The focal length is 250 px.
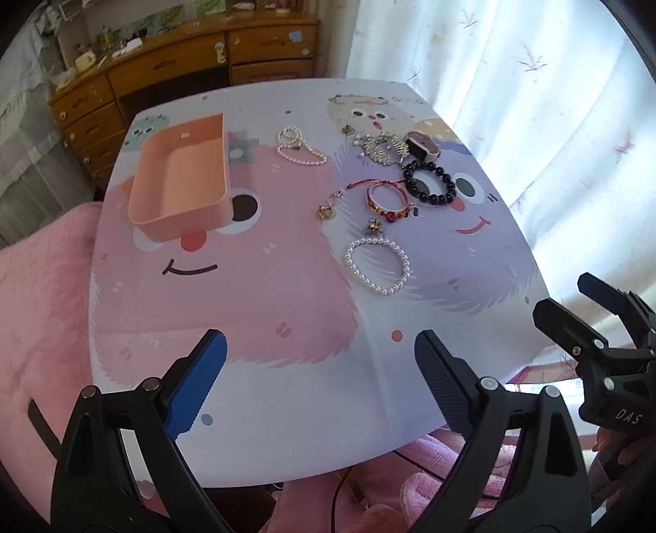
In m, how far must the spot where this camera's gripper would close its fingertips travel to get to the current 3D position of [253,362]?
0.137

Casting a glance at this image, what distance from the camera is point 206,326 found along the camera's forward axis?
0.236 metres

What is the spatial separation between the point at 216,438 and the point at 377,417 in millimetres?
165

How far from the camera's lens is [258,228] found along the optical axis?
0.291m

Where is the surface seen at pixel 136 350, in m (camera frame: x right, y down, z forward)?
(-0.207, 0.104, 0.211)

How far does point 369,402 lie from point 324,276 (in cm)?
14.4

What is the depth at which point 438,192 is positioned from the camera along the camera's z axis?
352 mm

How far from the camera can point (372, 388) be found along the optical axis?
0.228 meters

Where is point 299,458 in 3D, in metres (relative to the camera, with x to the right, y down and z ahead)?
(-0.021, 0.198, 0.189)

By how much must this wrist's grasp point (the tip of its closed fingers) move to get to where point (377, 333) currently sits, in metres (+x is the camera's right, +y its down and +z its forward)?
(0.059, 0.045, 0.122)

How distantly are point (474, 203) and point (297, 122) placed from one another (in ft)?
1.077

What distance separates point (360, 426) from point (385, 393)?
1.69 inches

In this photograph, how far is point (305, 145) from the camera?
1.180 feet

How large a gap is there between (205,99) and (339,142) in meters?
0.312

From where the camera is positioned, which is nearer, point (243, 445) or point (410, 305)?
point (243, 445)

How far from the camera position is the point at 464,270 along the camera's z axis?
0.297 metres

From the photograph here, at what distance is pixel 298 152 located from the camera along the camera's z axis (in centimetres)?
35.3

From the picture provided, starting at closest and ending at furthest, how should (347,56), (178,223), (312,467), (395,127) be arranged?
(312,467)
(178,223)
(395,127)
(347,56)

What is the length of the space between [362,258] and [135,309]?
0.910ft

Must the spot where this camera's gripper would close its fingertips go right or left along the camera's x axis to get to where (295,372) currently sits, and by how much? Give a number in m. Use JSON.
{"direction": "left", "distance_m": 0.026}

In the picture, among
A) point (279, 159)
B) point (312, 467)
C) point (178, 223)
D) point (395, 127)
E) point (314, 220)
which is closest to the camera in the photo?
point (312, 467)

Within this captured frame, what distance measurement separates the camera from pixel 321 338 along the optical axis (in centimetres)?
24.5

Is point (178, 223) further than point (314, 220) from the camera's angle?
No

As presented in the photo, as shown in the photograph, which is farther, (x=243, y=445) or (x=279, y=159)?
(x=279, y=159)

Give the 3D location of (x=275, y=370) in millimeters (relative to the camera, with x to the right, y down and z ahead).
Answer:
(-46, 111, 227)

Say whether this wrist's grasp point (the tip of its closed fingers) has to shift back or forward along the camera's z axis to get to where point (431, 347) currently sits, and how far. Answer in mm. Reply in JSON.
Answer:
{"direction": "back", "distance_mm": 35}

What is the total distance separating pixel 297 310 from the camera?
25.6 cm
